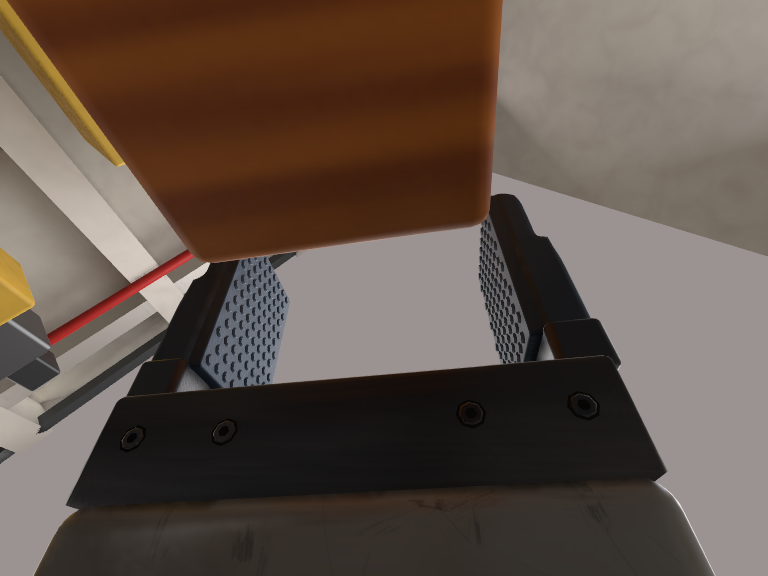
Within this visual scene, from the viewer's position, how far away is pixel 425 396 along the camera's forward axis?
0.210ft

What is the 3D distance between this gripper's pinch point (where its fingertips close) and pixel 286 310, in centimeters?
4.2

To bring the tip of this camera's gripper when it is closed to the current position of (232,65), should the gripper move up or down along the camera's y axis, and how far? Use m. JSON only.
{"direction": "up", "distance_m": 0.017}

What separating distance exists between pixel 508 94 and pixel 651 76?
1.587m

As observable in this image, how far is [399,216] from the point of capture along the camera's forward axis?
6.6 cm

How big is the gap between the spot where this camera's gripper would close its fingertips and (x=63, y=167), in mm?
3630

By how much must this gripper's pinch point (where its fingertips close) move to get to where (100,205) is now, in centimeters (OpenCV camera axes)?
(-230.3, -66.0, 286.5)

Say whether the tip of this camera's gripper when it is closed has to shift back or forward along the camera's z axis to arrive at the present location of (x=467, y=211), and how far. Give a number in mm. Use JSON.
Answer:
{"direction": "back", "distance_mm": 65}

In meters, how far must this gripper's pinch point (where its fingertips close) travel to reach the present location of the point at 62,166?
3.627

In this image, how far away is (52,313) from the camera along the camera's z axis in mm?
3436

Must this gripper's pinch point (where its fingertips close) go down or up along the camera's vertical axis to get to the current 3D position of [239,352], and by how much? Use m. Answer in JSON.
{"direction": "down", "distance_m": 0.030}

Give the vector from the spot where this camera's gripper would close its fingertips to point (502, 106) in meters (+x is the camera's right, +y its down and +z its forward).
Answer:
(1.589, -2.417, 4.795)

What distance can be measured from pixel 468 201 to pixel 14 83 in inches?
156.98

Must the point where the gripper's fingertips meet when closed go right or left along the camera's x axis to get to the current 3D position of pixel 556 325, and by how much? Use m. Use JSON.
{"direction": "right", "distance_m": 0.039}

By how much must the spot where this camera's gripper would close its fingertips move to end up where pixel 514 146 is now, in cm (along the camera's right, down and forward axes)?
(183.3, -197.2, 503.1)

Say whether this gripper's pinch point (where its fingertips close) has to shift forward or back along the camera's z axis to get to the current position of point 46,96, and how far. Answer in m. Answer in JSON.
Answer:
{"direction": "forward", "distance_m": 2.656}

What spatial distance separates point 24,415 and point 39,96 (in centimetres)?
272.8

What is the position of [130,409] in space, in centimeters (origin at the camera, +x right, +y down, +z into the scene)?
(-4.9, 2.4, 7.2)

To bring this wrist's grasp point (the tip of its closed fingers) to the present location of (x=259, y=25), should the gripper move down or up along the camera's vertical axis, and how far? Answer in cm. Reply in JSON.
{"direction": "up", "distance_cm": 2.0}

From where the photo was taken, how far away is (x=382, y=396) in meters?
0.065
